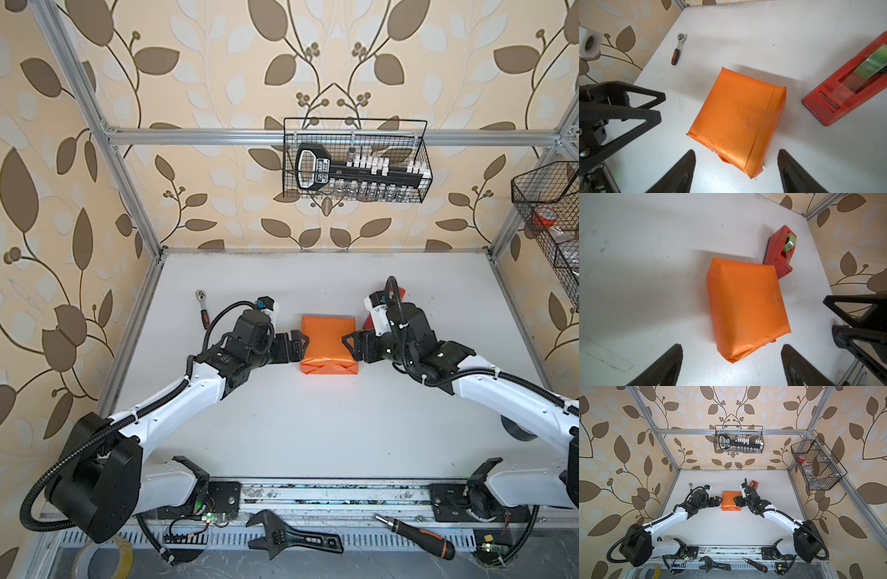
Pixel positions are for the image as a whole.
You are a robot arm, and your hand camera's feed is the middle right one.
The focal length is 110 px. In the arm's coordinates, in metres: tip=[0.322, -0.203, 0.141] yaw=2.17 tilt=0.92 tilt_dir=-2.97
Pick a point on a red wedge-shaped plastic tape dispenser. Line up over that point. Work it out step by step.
Red wedge-shaped plastic tape dispenser: pixel (778, 249)
Spot straight below the gripper: (698, 341)
Gap right in the image: about 0.189 m
Gap up in the image: about 0.218 m
Image right, in the arm's axes = (cos(yaw), sin(yaw)) = (cos(2.17), sin(2.17)) = (-0.564, 0.826)
Image up, in the arm's axes = (-sin(yaw), cos(yaw)) = (-0.826, -0.564)
Move = gap right * image right + gap up * image up = 0.189 * (-0.564, 0.826) + 0.218 * (-0.826, -0.564) = (-0.287, 0.033) m
Target = tip + move = (0.322, -0.203) + (-0.287, 0.033) = (0.035, -0.170) m
Distance to move = sqrt((-0.287)^2 + 0.033^2) = 0.289 m
Lined up before moving (within 0.02 m)? 0.289 >= 0.02, so no
